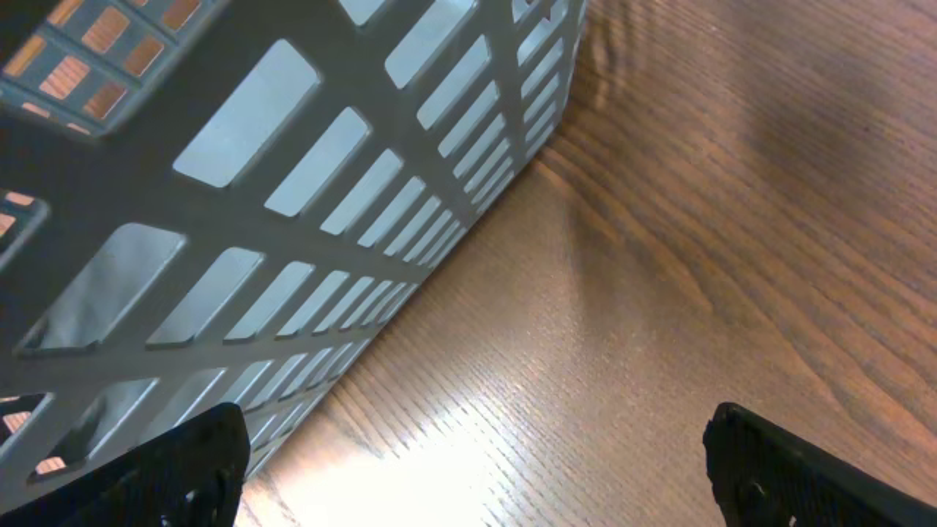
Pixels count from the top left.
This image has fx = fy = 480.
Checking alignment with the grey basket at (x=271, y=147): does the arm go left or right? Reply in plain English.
With respect to the fingers, the grey basket at (x=271, y=147) is located on the left.
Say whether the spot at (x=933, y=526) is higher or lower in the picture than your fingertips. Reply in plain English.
The spot at (x=933, y=526) is lower in the picture.
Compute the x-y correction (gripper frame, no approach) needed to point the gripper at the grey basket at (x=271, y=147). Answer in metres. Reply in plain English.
The alignment correction needed for the grey basket at (x=271, y=147) in gripper coordinates is 0.034 metres left and 0.054 metres up.
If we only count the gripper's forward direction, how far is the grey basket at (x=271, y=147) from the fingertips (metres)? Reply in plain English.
The gripper's remaining advance to be level with the grey basket at (x=271, y=147) is 0.013 metres.
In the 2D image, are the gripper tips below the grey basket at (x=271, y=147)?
Yes.
